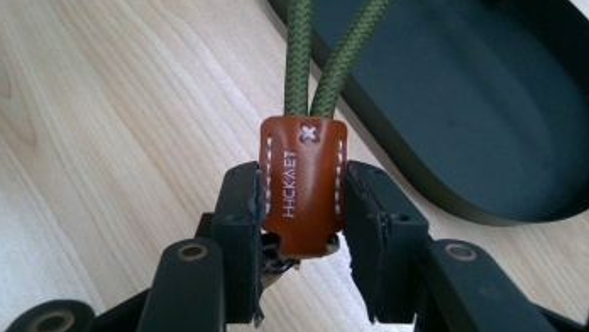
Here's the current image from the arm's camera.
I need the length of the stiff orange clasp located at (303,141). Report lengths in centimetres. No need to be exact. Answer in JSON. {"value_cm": 4}
